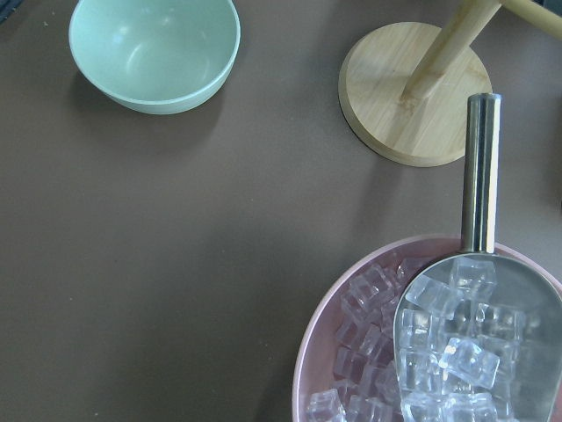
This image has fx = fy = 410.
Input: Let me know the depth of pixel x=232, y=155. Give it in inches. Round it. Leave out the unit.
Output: 14
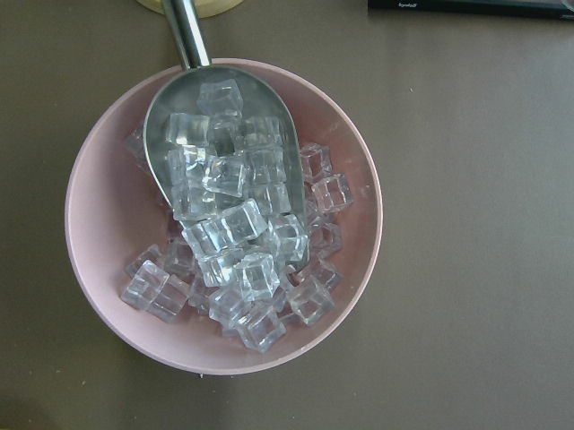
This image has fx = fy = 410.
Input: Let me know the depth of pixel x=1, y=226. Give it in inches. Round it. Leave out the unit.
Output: 14
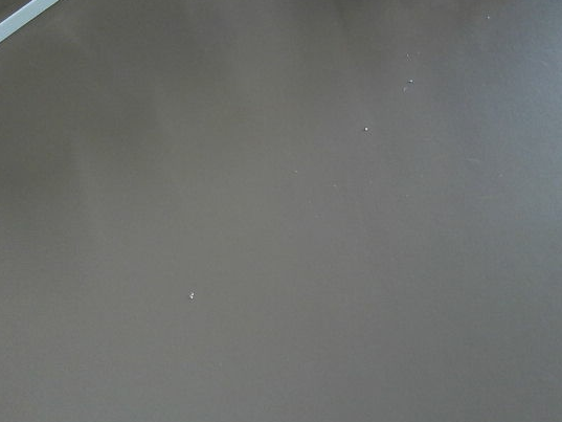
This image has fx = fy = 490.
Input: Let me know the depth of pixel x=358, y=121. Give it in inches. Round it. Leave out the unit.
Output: 14
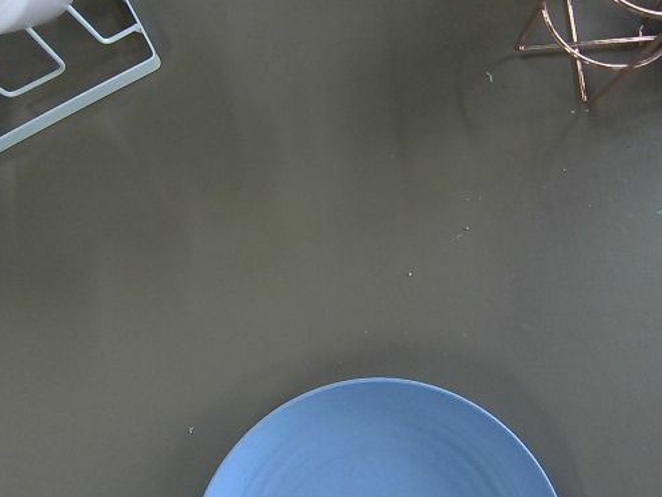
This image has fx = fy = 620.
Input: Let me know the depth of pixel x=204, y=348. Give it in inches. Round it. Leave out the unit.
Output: 16
